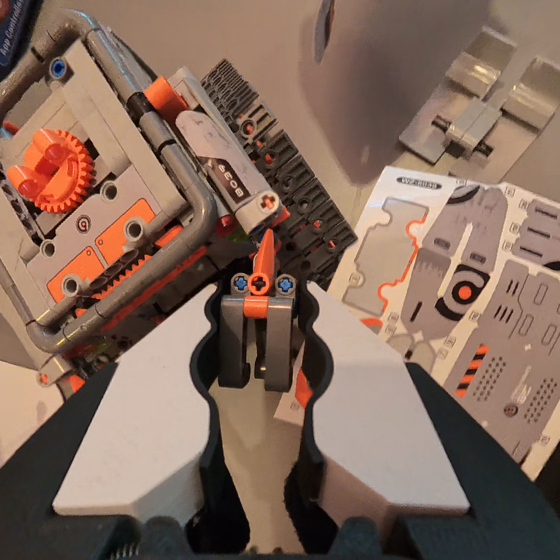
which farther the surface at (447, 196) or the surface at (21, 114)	the surface at (447, 196)
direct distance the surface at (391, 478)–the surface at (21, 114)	7.5 inches
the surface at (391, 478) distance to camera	2.5 inches
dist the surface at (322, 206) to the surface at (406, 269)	2.1 inches
